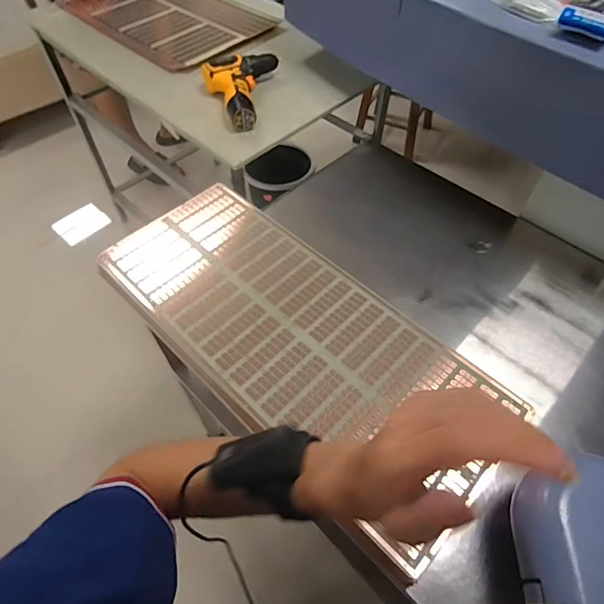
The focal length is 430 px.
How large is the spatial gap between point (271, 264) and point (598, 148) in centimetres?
57.5

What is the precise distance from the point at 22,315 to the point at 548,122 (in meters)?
2.018

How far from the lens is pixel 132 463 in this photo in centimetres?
36.9

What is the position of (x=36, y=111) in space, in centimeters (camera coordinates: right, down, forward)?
(-125.9, -90.4, 204.7)

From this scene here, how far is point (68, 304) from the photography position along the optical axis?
194.4 cm

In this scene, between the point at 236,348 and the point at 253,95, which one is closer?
the point at 236,348

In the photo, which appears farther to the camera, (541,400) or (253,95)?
(253,95)

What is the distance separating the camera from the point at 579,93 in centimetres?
71.9

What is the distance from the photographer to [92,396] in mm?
2110

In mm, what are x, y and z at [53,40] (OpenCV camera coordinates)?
(-635, -670, 1102)

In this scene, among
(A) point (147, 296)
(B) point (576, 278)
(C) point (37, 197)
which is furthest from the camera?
(C) point (37, 197)

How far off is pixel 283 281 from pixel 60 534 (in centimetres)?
44.0

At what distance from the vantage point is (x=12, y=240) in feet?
5.816

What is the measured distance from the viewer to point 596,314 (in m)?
0.636

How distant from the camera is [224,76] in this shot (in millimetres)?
845

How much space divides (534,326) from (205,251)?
0.518 m

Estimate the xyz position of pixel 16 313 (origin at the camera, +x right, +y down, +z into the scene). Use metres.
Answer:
(-1.249, 0.052, 1.884)

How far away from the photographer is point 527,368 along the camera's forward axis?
0.603 meters

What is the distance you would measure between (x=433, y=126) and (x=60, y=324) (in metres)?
1.898

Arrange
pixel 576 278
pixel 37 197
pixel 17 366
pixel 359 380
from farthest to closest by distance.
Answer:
1. pixel 17 366
2. pixel 37 197
3. pixel 576 278
4. pixel 359 380

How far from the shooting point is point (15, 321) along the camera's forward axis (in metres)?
1.871

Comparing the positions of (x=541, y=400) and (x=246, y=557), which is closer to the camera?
(x=541, y=400)

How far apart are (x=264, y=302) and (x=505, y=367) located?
0.355m
